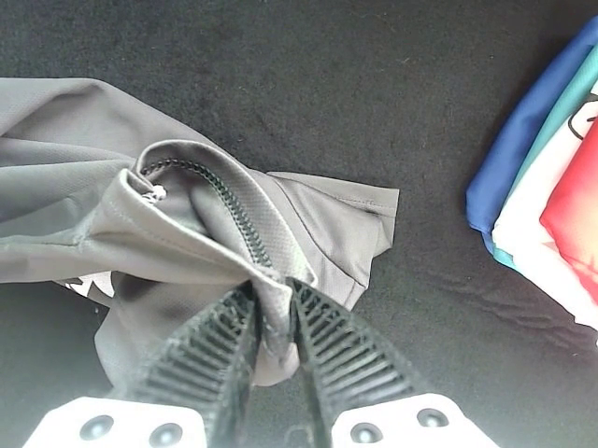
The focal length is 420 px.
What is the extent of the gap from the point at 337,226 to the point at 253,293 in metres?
0.149

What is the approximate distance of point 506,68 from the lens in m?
0.282

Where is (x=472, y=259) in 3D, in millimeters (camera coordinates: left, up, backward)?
(-109, -24, -287)

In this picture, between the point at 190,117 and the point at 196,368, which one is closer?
the point at 196,368

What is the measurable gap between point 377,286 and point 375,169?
78 mm

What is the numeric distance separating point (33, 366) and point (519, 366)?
32.2cm

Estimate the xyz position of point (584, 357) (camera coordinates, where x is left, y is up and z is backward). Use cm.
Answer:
(-19.1, -9.4, -29.5)

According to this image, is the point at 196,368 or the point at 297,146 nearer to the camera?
the point at 196,368

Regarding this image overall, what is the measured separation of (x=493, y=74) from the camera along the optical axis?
28.2 cm

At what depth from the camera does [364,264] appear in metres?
0.275

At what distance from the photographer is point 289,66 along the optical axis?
27.2cm

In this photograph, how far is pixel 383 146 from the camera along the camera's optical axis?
0.279 meters

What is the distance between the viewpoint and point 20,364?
0.879 feet

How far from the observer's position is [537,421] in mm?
295

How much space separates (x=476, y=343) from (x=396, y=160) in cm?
13.7

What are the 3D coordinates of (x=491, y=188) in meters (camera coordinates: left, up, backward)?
(-0.115, 0.023, -0.270)

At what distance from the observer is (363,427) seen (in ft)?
0.247

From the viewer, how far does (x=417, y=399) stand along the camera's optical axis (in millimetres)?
81

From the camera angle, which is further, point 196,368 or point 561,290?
point 561,290

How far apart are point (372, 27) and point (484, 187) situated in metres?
0.126
